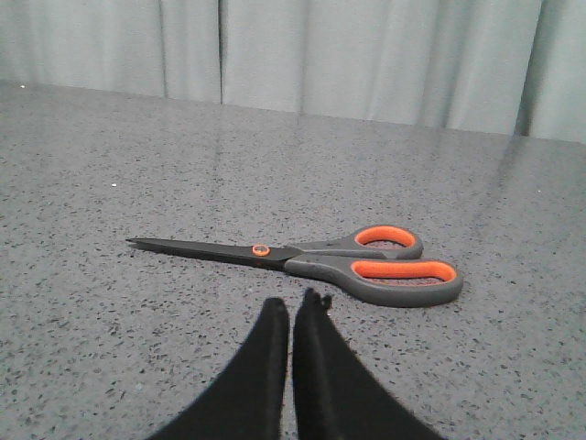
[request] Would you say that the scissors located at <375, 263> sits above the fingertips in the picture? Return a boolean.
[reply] true
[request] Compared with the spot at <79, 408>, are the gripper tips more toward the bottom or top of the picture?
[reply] top
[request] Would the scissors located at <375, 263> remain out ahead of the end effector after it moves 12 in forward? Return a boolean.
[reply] false
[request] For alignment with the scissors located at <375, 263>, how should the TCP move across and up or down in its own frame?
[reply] right 5.3 cm, down 6.1 cm
